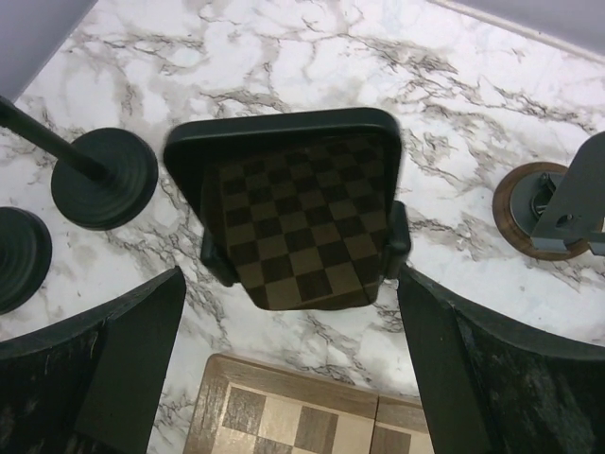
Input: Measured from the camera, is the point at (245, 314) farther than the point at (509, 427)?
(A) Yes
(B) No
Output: A
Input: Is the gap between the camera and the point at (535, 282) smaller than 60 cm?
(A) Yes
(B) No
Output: A
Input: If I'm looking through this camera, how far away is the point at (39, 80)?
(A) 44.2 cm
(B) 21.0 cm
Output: A
